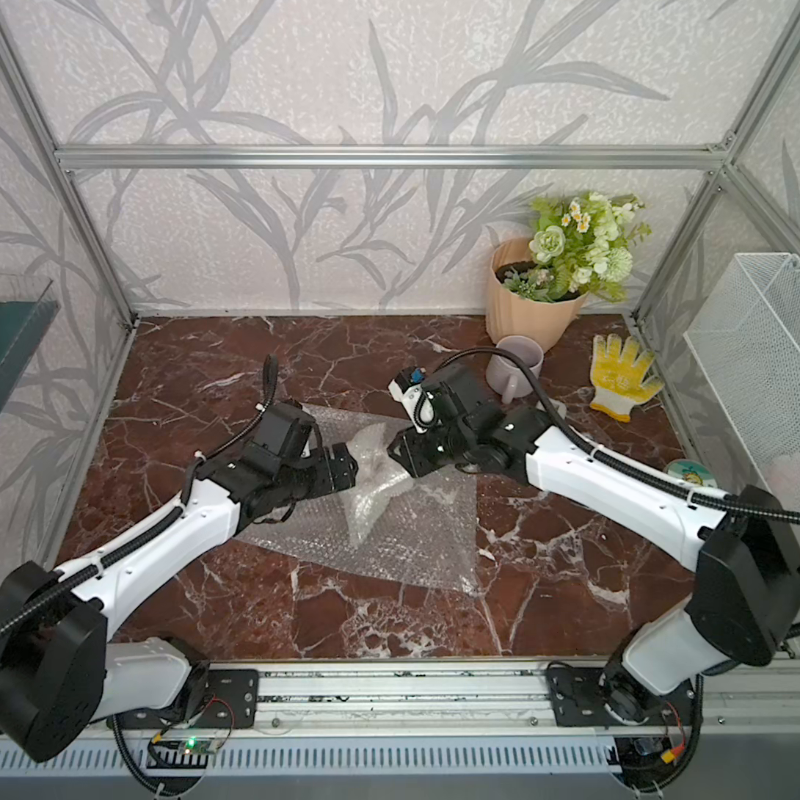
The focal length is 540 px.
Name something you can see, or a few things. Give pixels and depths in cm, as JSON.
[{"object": "pale pink mug", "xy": [505, 376], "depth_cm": 103.4}, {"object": "terracotta flower pot", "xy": [509, 313], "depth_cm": 105.1}, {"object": "aluminium mounting rail", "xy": [475, 700], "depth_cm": 76.5}, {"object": "yellow work glove", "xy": [617, 376], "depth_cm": 111.3}, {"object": "green garden trowel", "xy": [12, 333], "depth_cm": 69.8}]
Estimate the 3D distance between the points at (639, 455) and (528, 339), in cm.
29.5
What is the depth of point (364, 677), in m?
0.782
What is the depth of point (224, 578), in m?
0.863
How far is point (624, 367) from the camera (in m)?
1.137
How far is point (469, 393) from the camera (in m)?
0.645
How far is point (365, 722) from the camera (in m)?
0.737
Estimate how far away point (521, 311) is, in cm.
103.1
